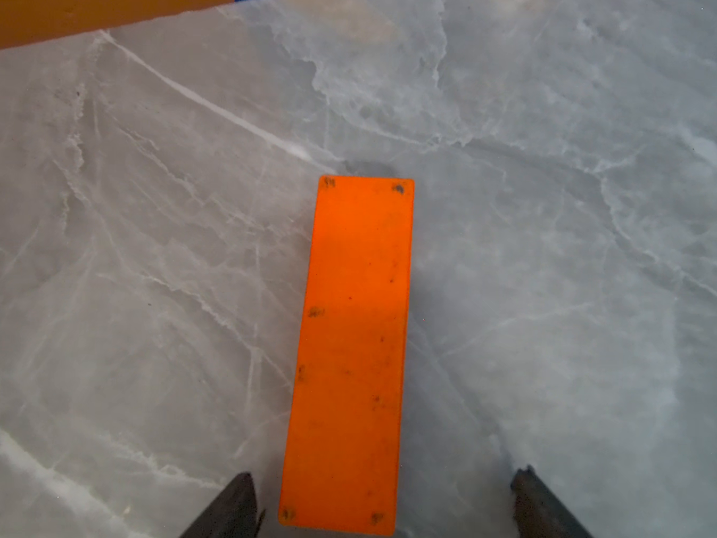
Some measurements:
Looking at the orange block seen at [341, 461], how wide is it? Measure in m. Roughly 0.028 m.
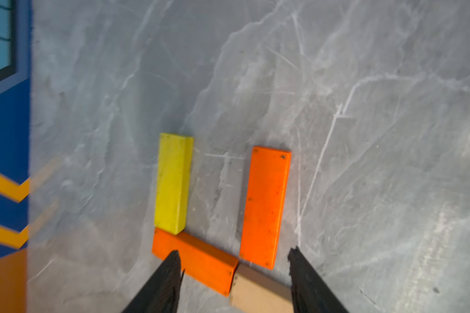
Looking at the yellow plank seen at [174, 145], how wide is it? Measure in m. Roughly 0.032 m.
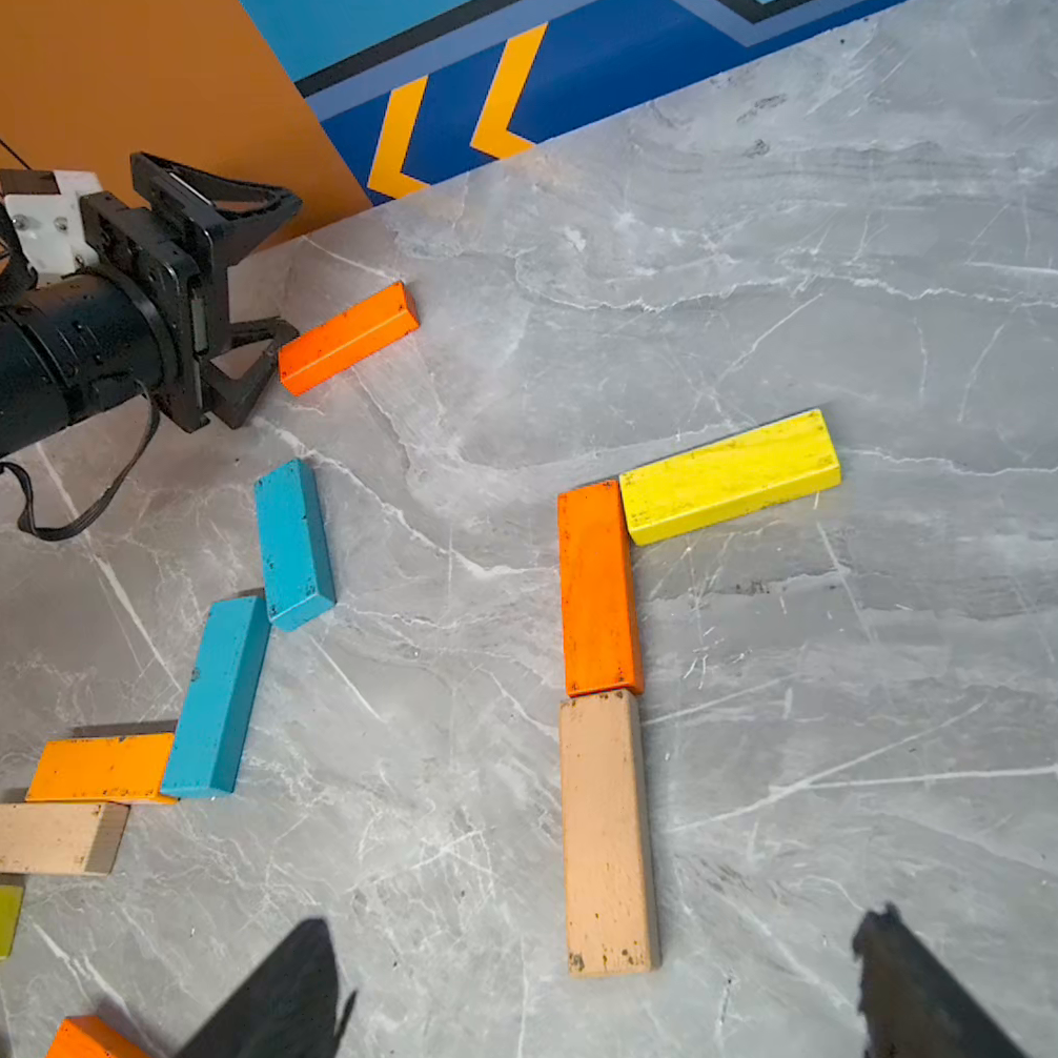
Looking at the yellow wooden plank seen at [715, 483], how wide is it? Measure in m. Roughly 0.032 m.
